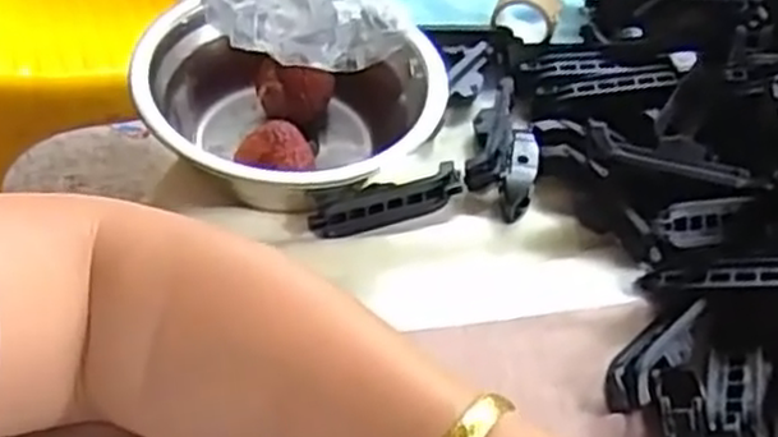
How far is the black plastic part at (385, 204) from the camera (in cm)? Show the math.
Edge pixels: (307, 226), (463, 182)
Actual span ~ 7.1 cm
Span in pixels = sqrt((463 - 307)**2 + (226 - 182)**2) = 162 px
Focal length ~ 910 px
Depth = focal length * actual span / span in pixels = 910 * 7.1 / 162 = 39.9 cm
